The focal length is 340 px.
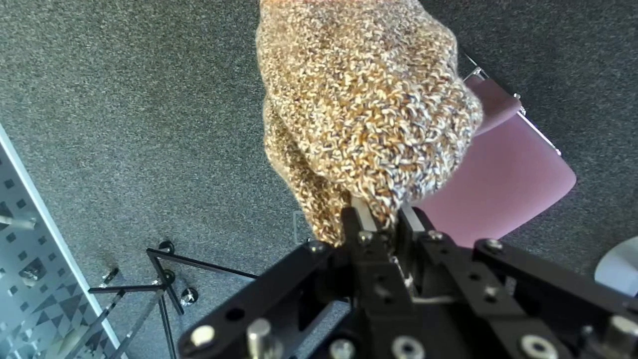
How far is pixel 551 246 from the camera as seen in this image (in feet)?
5.005

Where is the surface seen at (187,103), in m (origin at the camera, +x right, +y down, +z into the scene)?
(-0.537, -0.319, 1.447)

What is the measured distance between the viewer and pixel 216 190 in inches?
65.51

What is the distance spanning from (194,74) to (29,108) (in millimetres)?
885

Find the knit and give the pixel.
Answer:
(369, 100)

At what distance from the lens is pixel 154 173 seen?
1.671m

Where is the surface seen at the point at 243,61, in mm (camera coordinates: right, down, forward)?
(-270, -454, 1317)

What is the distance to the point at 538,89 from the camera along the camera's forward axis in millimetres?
1201

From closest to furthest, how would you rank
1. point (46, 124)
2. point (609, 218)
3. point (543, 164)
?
point (543, 164) → point (609, 218) → point (46, 124)

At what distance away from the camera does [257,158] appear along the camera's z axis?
153.1 cm

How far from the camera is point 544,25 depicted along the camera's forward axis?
3.613 feet

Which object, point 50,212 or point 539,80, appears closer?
point 539,80

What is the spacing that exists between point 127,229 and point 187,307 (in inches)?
25.79

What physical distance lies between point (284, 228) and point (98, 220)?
1069 mm

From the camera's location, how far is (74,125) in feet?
5.264

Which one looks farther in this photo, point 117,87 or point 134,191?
point 134,191

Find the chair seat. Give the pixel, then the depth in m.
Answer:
(498, 180), 0.910 m

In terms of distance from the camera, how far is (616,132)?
123.3cm

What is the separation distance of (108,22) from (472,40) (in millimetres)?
1354
